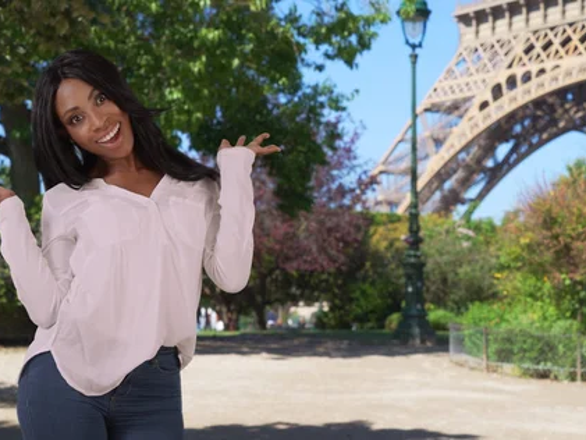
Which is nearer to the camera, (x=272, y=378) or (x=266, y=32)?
(x=272, y=378)

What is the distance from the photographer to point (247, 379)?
45.1 feet

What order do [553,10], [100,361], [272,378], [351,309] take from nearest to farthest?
[100,361]
[272,378]
[351,309]
[553,10]

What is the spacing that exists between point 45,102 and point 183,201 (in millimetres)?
440

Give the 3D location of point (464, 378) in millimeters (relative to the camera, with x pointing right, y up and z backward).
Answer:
(2304, -2126, -14190)

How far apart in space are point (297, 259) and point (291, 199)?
7766 millimetres

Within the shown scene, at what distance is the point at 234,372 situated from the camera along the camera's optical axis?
585 inches

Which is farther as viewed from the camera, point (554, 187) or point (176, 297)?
point (554, 187)

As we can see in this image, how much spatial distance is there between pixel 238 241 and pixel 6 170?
22331 mm

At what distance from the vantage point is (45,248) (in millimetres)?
2674

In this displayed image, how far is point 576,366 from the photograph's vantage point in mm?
13861

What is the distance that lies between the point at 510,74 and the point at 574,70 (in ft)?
13.0

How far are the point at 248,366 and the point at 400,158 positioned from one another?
35.8 m

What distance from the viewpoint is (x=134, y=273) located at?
8.41 feet

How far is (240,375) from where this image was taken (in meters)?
14.4

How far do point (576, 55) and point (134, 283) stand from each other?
138ft

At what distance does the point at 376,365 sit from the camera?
1637 cm

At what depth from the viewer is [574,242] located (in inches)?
552

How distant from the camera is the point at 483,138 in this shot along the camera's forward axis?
46.0 m

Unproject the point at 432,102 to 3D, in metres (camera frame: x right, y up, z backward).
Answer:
(6.31, 5.33, -47.81)

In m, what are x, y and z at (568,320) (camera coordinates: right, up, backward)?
(3.76, -1.38, -14.36)

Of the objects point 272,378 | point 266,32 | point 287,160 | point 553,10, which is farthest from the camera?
point 553,10

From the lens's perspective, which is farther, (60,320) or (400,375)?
(400,375)
